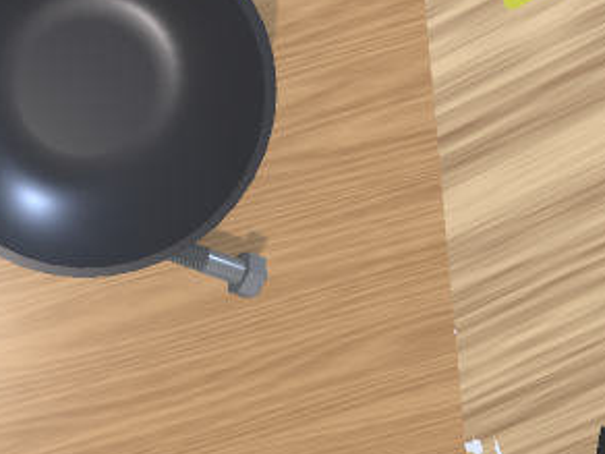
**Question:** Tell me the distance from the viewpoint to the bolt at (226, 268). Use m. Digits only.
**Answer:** 0.25

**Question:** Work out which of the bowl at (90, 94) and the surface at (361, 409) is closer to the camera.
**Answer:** bowl at (90, 94)

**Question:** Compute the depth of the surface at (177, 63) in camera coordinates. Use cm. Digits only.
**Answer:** 23

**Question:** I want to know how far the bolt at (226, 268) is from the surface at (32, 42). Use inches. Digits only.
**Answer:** 3

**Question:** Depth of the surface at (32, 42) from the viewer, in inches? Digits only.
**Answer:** 8

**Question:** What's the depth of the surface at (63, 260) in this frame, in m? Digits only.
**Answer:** 0.22

